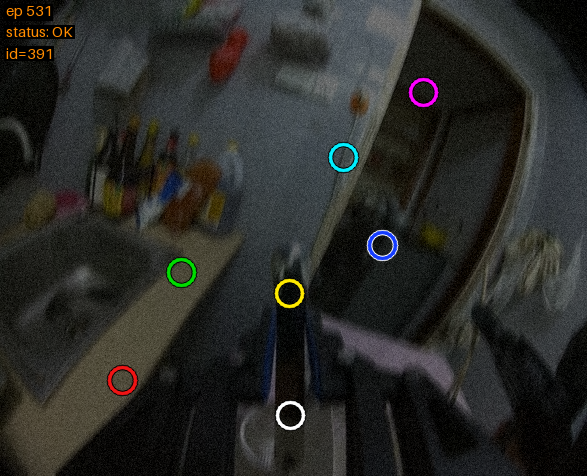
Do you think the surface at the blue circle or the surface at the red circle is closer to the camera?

the surface at the red circle

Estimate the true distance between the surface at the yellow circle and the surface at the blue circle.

1027 mm

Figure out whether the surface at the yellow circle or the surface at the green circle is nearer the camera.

the surface at the yellow circle

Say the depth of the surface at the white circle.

89 mm

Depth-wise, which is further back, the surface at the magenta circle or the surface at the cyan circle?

the surface at the magenta circle

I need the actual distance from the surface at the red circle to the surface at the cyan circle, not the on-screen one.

674 mm

